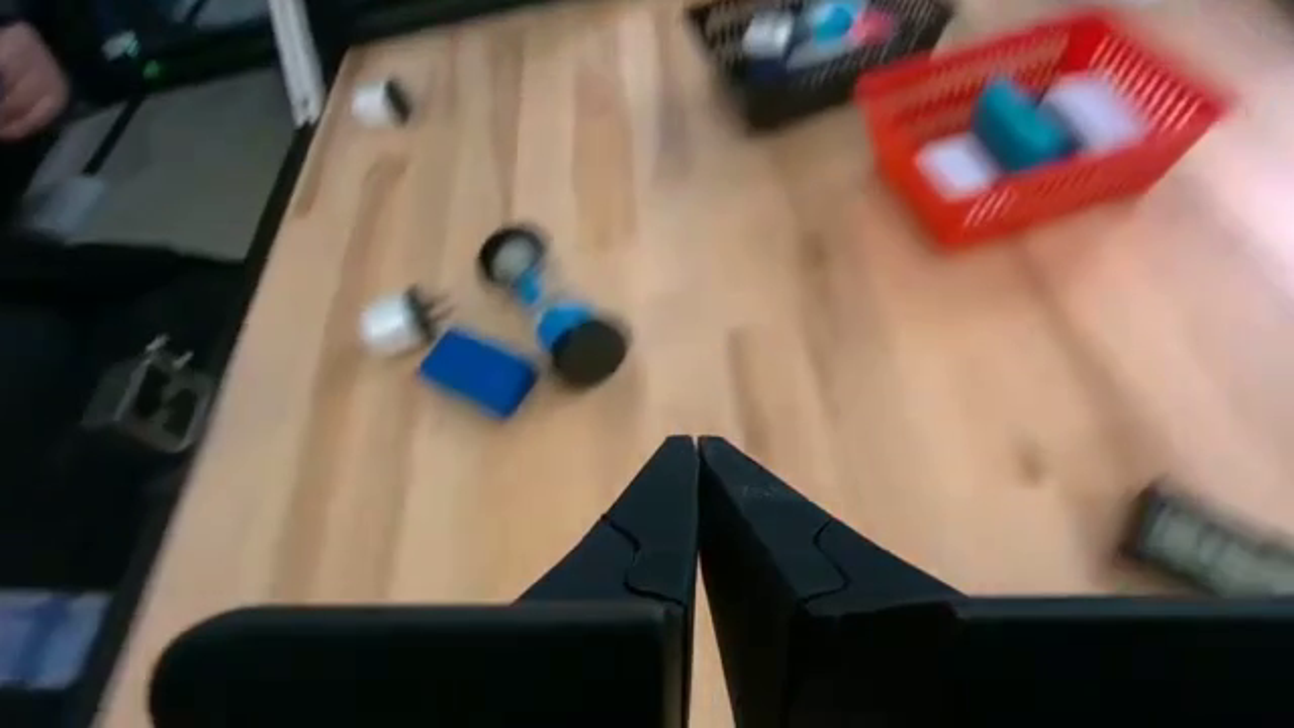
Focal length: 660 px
If the white block near (955, 160) were slid straight up to the top edge of the photo, would it still be in the right half? Format: JSON
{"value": "yes"}
To increase the gap between the white block near (955, 160) and the blue block near (470, 365) by moving only the white block near (955, 160), do I sweep it right or left in the image? Format: JSON
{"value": "right"}
Suppose the image is cut down the middle and the two halves trade places. Would the red slotted plastic bin near (918, 94) then sit in the right-hand half? Format: JSON
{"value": "no"}
